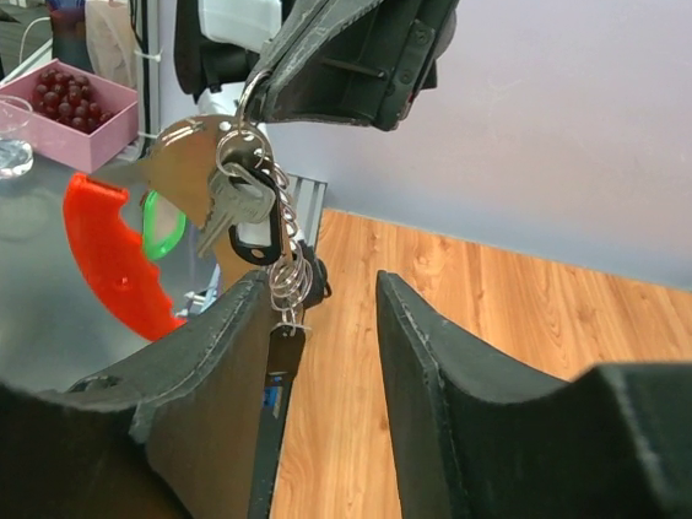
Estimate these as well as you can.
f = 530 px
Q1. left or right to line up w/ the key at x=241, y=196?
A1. left

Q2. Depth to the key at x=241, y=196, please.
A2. approx. 7.3 in

